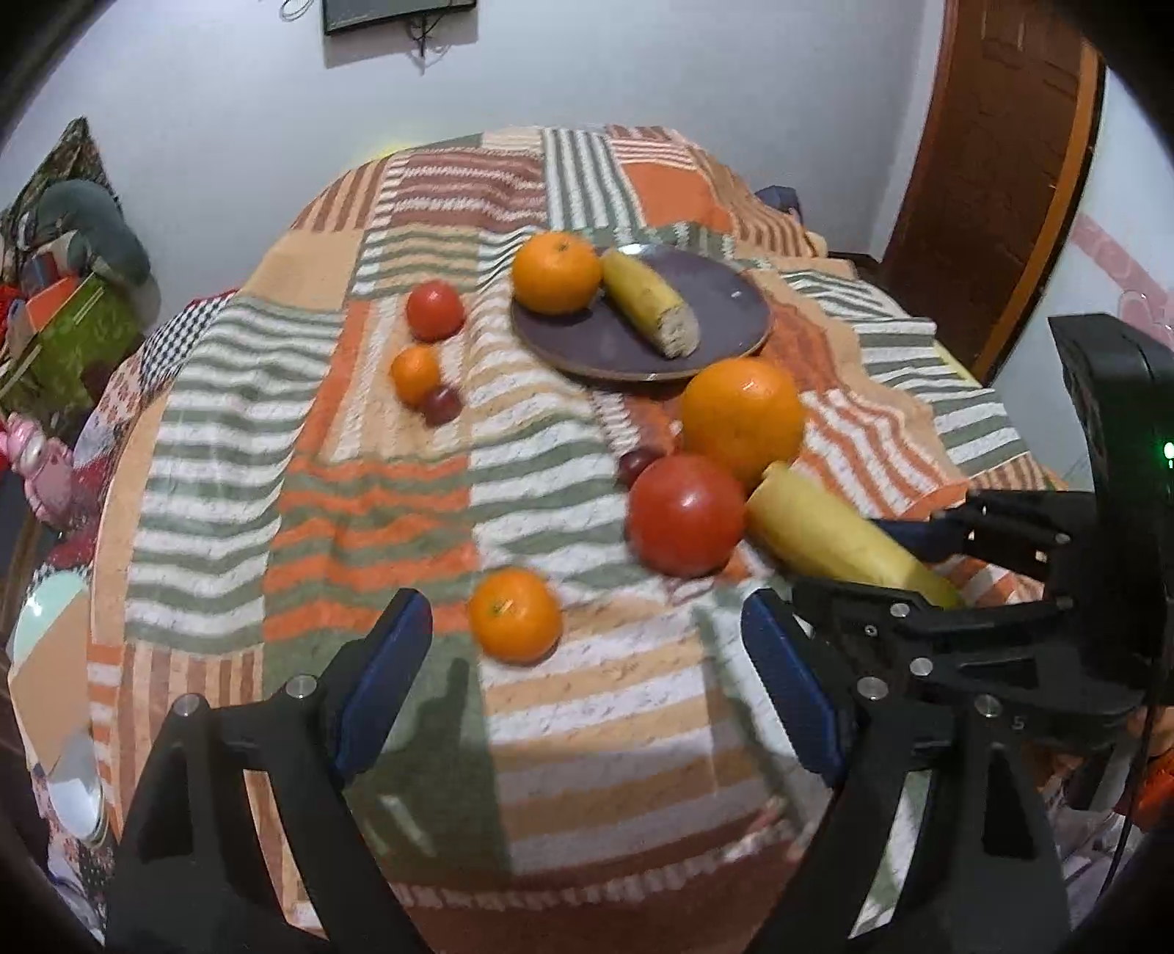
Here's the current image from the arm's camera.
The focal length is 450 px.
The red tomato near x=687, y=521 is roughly 4.6 centimeters across.
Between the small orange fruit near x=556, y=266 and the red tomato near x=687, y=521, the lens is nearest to the red tomato.
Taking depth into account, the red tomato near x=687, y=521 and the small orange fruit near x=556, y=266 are 21.4 centimeters apart.
